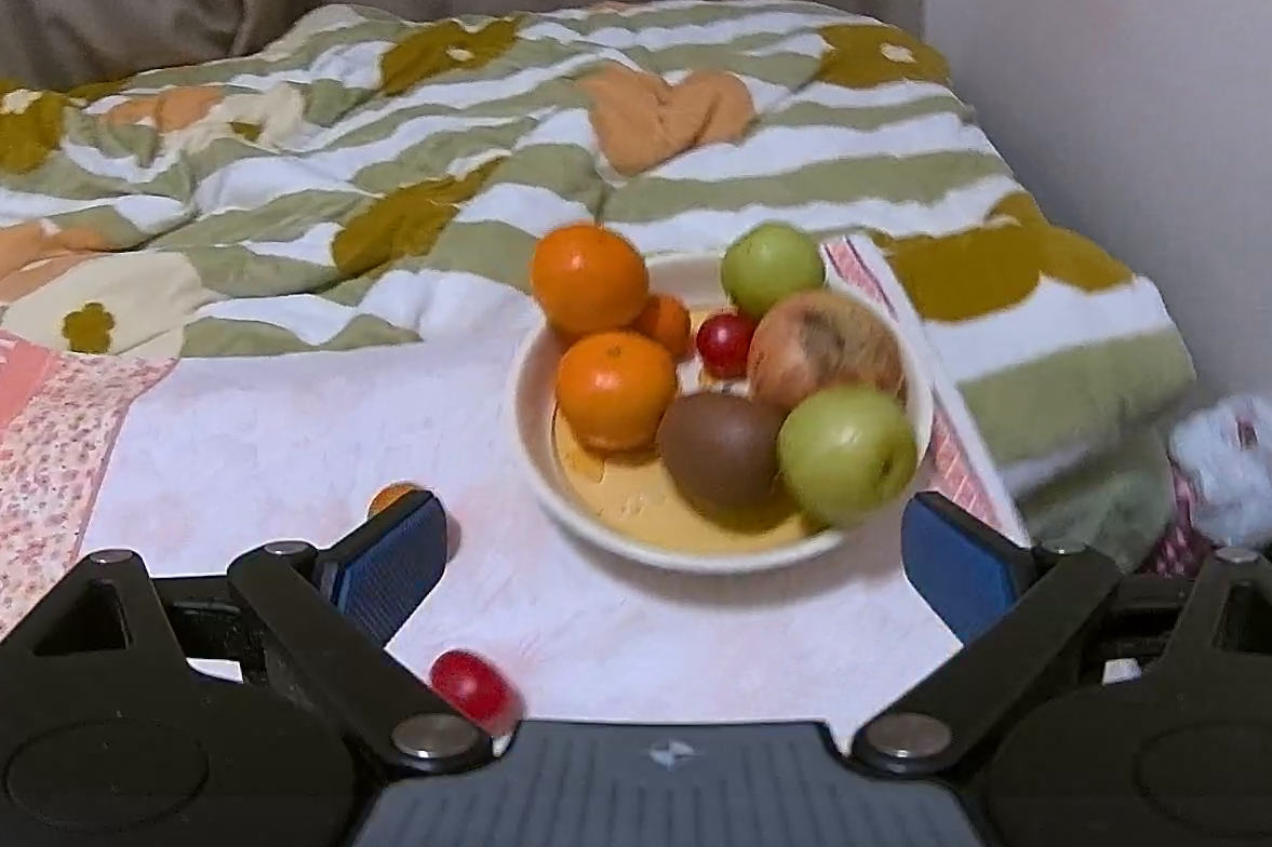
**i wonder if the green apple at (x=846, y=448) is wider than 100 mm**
No.

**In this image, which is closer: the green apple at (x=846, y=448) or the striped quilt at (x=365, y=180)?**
The green apple.

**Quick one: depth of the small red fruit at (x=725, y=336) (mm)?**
Approximately 409 mm.

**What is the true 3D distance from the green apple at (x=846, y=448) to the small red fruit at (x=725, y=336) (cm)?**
Approximately 12.6 cm.

